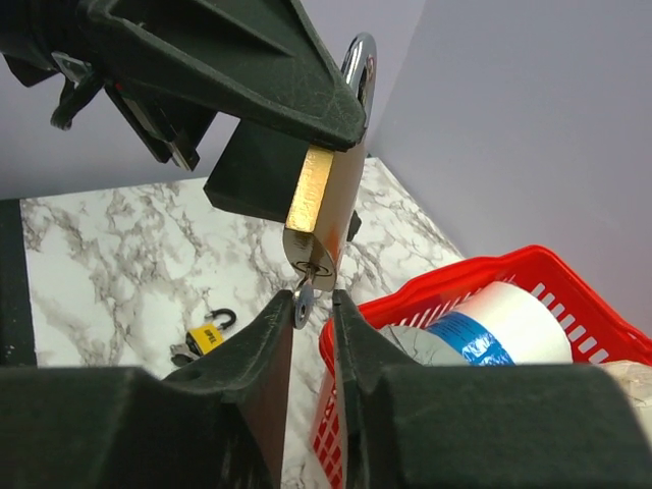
Q1. Which object has the greater depth, the surface at (x=395, y=54) or the surface at (x=270, y=286)?
A1. The surface at (x=395, y=54).

Q2. From this vantage point, how far off is the surface at (x=224, y=352)?
A2. Around 0.089 m.

Q3. Given the surface at (x=249, y=330) and the surface at (x=141, y=308), return the one farther from the camera.
A3. The surface at (x=141, y=308).

Q4. Find the distance between the surface at (x=546, y=224) and the camera.
A4. Around 0.645 m.

Q5. Please verify whether the lens is less than 0.4 m from the surface at (x=197, y=284).
A5. No.

